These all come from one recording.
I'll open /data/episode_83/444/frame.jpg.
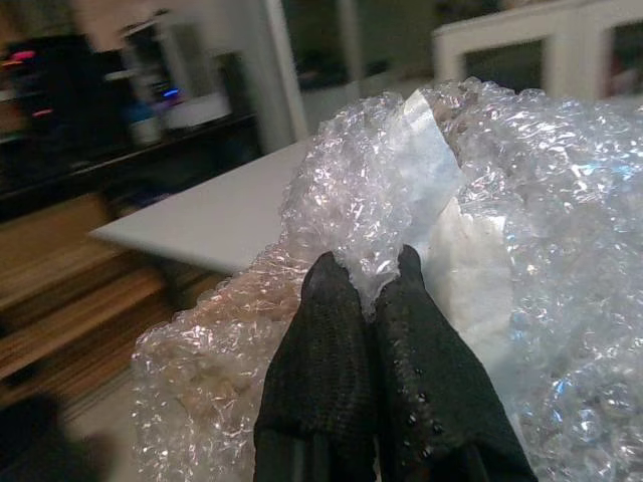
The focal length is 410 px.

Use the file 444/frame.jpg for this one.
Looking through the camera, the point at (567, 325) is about 4 inches away.
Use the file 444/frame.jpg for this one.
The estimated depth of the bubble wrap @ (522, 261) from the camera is 4 inches.
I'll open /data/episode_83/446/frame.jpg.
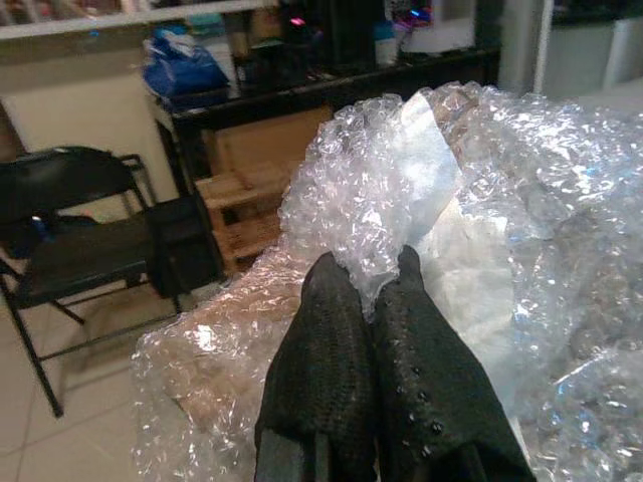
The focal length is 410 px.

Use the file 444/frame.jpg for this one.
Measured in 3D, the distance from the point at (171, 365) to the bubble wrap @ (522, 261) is 4 inches.
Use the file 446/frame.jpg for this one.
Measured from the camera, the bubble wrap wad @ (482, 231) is 4 inches away.
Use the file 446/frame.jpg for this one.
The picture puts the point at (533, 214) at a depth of 4 inches.
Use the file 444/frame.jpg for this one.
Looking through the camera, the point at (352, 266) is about 3 inches away.
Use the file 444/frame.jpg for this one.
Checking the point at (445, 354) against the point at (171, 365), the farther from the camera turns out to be the point at (171, 365).
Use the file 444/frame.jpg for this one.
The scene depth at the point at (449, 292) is 4 inches.
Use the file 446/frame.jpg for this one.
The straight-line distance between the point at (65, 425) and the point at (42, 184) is 23 inches.
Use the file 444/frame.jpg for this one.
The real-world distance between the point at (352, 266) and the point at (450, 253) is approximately 1 inch.
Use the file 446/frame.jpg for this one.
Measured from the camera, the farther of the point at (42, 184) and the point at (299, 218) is the point at (42, 184).
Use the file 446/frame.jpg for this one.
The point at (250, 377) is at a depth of 4 inches.
